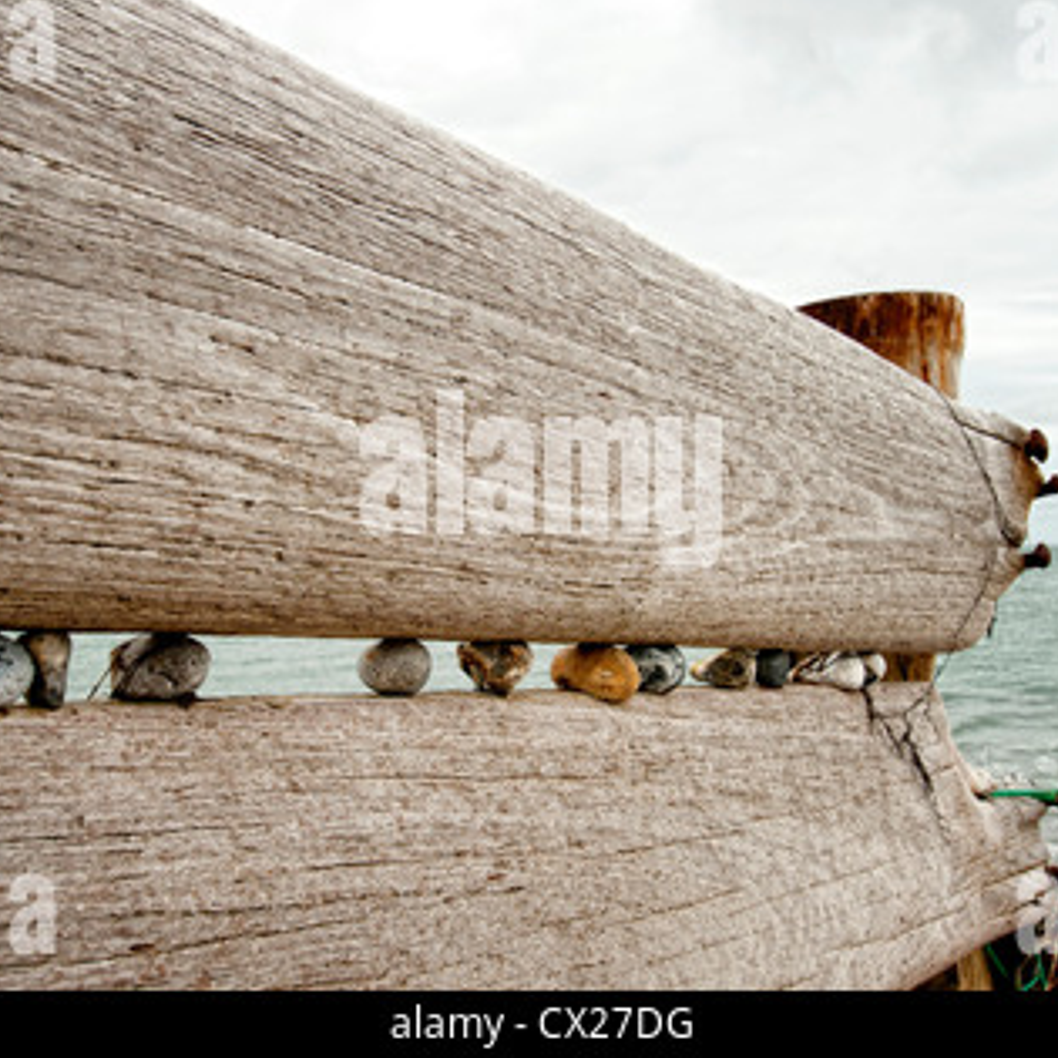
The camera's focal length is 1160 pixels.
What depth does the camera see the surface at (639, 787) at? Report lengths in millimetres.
875
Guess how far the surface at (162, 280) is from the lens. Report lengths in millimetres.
662
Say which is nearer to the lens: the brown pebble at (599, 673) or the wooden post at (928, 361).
brown pebble
